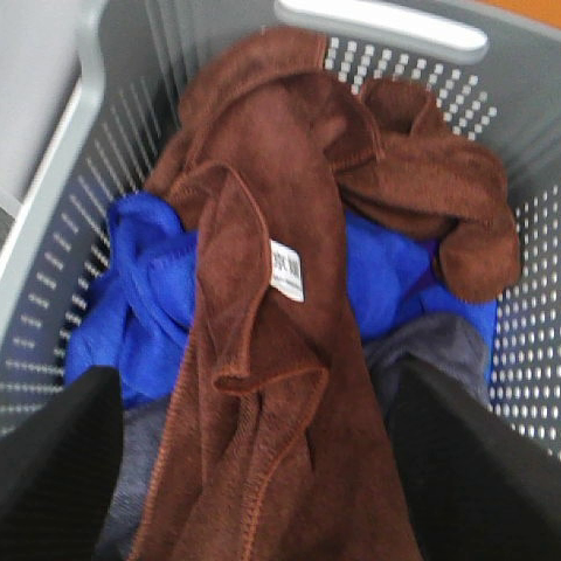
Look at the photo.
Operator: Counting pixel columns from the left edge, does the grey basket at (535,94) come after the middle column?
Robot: Yes.
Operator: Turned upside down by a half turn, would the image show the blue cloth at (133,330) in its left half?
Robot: No.
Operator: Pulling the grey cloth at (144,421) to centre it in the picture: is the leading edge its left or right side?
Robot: Right.
